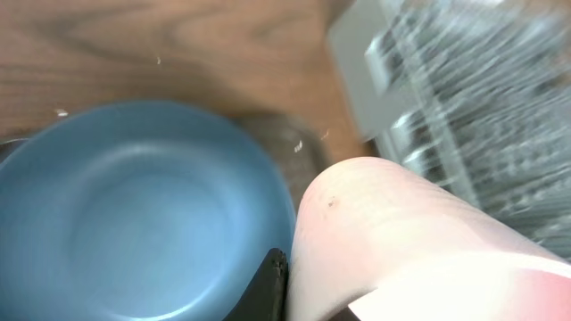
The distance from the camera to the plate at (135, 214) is 233 mm.
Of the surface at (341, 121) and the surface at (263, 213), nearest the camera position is the surface at (263, 213).
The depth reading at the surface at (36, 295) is 187 mm.
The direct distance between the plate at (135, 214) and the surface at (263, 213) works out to 105 mm.
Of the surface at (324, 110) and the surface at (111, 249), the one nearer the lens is the surface at (111, 249).
